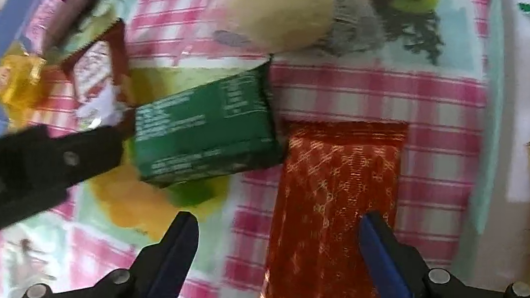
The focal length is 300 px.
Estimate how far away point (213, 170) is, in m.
0.14
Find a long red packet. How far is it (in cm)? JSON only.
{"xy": [332, 233], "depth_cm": 12.3}
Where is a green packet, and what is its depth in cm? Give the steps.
Position in the image: (206, 129)
Endpoints: (197, 86), (213, 177)
Size in pixels = √((213 - 197)² + (177 - 86)²) = 92 px
Physical size ≈ 4.5 cm
Distance from the camera = focal length · physical size / size in pixels = 300 · 4.5 / 92 = 14.7 cm
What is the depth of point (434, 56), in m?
0.14
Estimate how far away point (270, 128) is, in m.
0.13
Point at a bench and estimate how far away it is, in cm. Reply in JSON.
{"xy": [369, 95], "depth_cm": 14.9}
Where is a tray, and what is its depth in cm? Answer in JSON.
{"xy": [494, 64], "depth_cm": 12.1}
